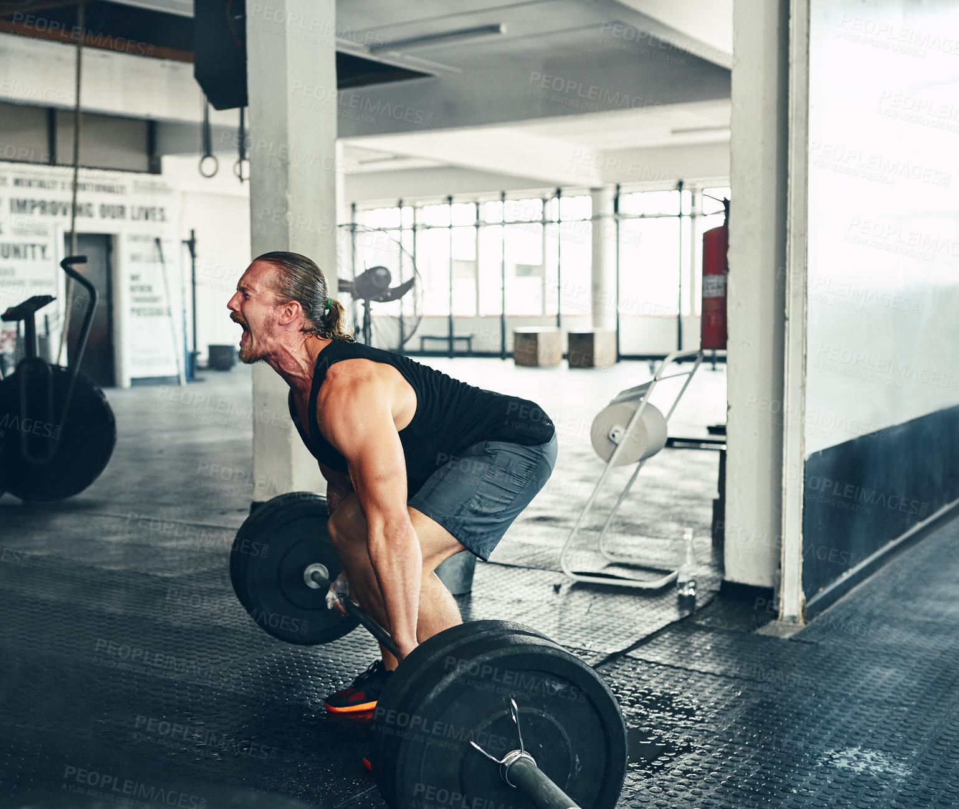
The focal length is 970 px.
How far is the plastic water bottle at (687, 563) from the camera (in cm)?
345.7
